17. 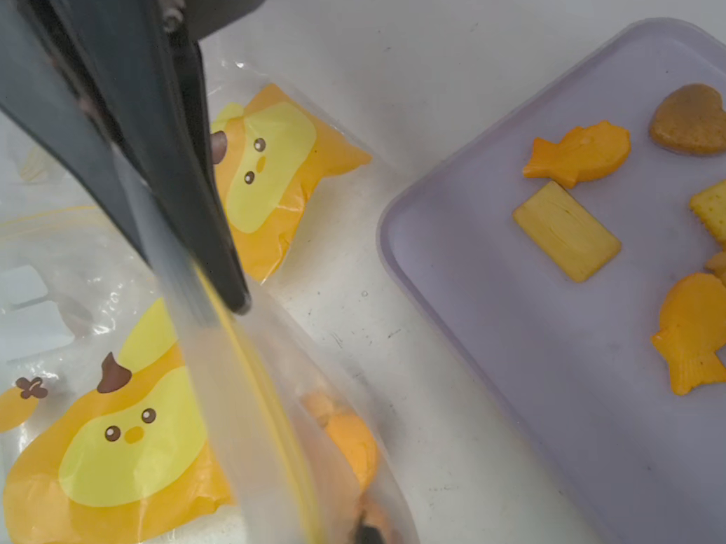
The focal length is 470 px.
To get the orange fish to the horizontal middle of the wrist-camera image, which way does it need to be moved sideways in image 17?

Left.

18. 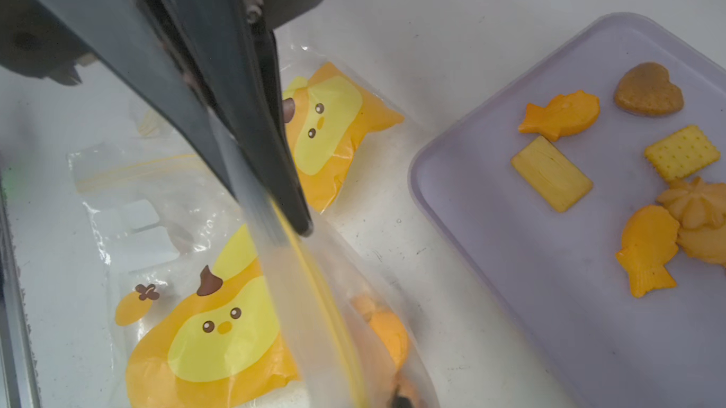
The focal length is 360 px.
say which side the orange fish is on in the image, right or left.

Right.

